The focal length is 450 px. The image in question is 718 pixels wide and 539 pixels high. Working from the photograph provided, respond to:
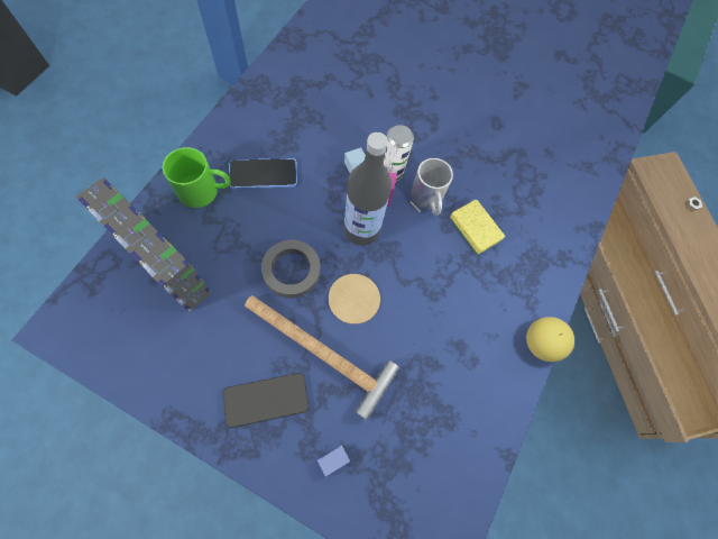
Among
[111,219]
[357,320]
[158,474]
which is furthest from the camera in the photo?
[158,474]

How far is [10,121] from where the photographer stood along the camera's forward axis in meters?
1.99

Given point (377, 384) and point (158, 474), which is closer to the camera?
point (377, 384)

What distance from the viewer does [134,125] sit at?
6.665 feet

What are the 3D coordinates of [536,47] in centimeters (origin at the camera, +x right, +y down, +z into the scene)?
(46.1, -57.4, 117.3)

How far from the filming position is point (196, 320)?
0.86 m

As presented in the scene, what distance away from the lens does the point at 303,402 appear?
2.669ft

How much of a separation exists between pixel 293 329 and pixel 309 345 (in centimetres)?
4.2

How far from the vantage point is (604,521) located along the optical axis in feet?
5.24

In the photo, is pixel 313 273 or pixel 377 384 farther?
pixel 313 273

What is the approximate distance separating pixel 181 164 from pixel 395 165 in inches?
17.21

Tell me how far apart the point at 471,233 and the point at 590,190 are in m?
0.32

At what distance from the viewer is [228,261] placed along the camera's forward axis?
907 millimetres

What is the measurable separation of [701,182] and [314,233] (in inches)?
83.64

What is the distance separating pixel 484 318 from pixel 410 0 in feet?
2.85

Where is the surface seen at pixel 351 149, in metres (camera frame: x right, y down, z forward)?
(-0.016, -0.269, 1.021)

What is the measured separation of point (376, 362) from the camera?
33.73 inches

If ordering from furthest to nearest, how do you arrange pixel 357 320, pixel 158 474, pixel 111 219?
pixel 158 474 > pixel 357 320 > pixel 111 219

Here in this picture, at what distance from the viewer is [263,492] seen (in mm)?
765

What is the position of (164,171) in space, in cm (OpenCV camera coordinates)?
(-37.1, -18.7, 86.4)

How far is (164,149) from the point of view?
2.00m

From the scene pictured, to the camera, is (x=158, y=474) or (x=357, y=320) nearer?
(x=357, y=320)

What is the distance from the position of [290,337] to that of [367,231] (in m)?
0.25
